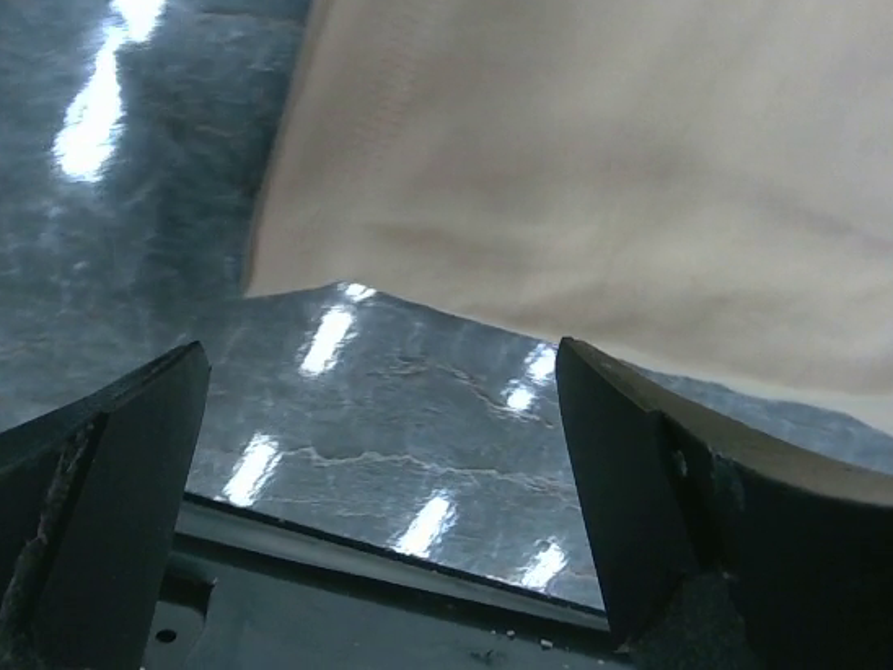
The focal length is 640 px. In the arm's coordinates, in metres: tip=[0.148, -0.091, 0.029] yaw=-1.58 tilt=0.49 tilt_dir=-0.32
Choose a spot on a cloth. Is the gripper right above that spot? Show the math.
Cloth: pixel (595, 114)
Spot straight below the gripper: (365, 317)
Gap right in the image ≈ 0.057 m
Gap up in the image ≈ 0.052 m
Image right, in the arm's axes = (cos(yaw), sin(yaw)) = (cos(-1.58), sin(-1.58)) = (-0.009, -1.000)
Image up, in the arm's axes = (-sin(yaw), cos(yaw)) = (1.000, -0.009)
Move = gap right * image right + gap up * image up = 0.057 * (-0.009, -1.000) + 0.052 * (1.000, -0.009) = (0.051, -0.057) m
Target = tip + move = (0.148, -0.091) + (0.051, -0.057) = (0.199, -0.148) m
Length of the move = sqrt(0.051^2 + (-0.057)^2) = 0.076 m
Lined up (within 0.02 m)? 0.076 >= 0.02, so no
